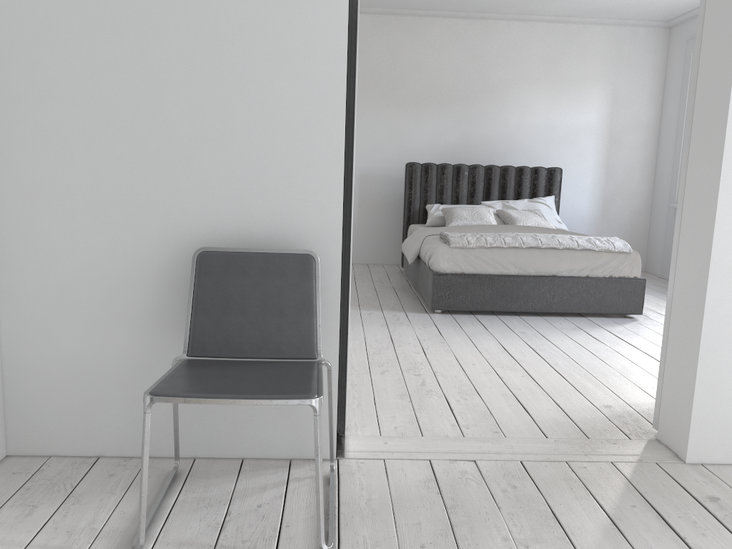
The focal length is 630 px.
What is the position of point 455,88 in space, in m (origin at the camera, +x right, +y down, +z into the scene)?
(0.99, -2.04, 7.03)

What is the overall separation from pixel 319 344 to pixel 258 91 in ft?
2.87

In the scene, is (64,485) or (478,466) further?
(478,466)

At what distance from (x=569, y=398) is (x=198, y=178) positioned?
2047mm

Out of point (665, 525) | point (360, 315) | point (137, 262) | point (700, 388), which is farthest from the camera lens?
point (360, 315)

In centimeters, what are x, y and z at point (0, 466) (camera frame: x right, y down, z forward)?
(-128, 68, 222)

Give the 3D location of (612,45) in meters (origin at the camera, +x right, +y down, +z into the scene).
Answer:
(2.74, -2.52, 7.03)

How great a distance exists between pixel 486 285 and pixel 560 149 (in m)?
3.10

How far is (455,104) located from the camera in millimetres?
7059

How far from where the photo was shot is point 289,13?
2.10m

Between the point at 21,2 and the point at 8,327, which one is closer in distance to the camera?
the point at 21,2

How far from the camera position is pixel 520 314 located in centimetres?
491

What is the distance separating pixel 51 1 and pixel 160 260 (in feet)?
2.98

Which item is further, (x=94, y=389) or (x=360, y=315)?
(x=360, y=315)

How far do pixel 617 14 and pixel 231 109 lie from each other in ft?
19.6

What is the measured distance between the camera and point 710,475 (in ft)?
7.67

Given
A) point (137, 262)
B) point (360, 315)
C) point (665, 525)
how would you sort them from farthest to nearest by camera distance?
point (360, 315)
point (137, 262)
point (665, 525)

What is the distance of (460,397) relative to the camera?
10.0ft

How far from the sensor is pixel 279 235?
7.28ft

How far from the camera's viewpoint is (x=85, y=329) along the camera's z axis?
224 cm

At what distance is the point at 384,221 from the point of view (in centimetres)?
723

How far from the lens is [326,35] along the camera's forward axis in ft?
6.96

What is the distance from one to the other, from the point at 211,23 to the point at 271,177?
54 cm
